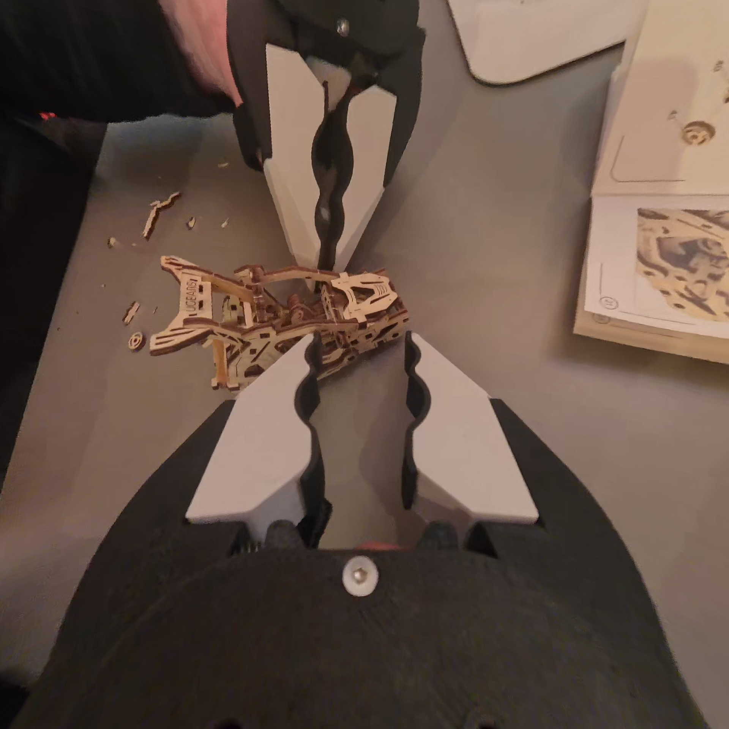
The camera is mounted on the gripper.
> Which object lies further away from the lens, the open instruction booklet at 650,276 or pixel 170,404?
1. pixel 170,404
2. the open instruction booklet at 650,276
1. pixel 170,404
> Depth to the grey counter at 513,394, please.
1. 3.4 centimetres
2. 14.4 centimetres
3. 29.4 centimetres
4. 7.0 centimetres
2. 14.4 centimetres
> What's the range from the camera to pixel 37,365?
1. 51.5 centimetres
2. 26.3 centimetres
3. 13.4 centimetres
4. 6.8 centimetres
2. 26.3 centimetres
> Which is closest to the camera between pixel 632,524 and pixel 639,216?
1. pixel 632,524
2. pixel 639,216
1. pixel 632,524
